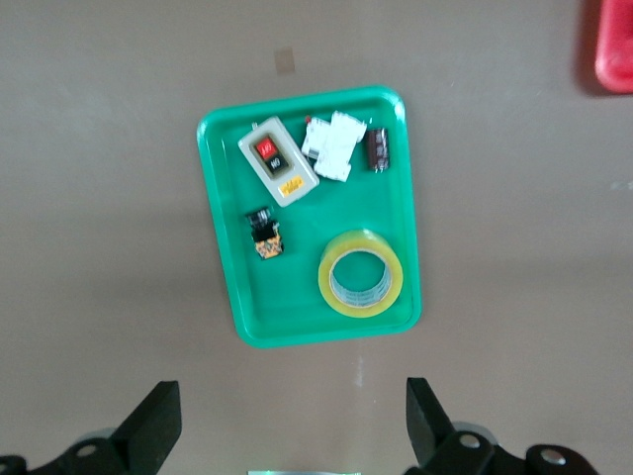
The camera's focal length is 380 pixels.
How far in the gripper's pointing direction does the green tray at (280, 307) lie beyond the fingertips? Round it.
0.40 m

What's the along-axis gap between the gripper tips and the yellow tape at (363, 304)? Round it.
0.35 m

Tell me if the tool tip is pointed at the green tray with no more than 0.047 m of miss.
no

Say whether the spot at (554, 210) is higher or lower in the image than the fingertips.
higher

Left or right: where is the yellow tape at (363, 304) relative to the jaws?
right

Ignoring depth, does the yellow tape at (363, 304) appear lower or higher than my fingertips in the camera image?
higher

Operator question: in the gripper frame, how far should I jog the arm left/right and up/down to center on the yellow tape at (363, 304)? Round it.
right: 0.07 m, down: 0.05 m

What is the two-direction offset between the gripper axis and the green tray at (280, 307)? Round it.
left: 0.05 m, down: 0.07 m

